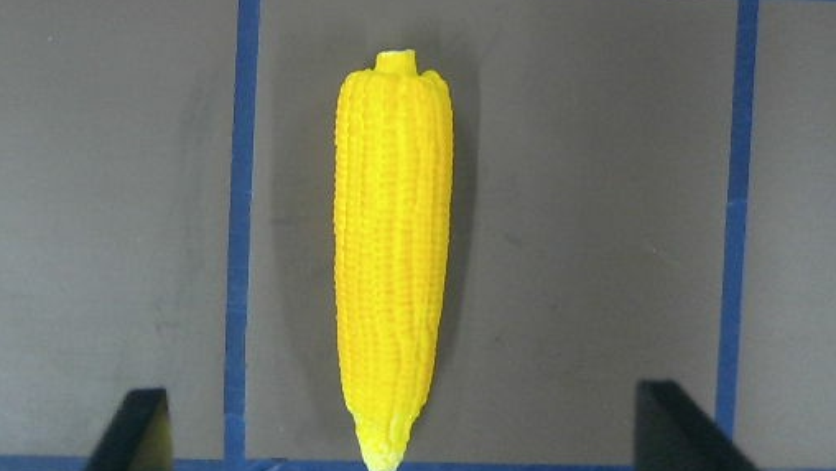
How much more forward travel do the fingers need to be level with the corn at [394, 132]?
6.3 inches in the pointing direction.
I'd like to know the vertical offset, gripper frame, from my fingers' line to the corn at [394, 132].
1.5 inches up relative to the gripper axis.
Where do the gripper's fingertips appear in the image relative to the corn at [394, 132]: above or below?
In the image, the gripper's fingertips are below the corn at [394, 132].
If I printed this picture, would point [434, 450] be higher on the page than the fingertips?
No.
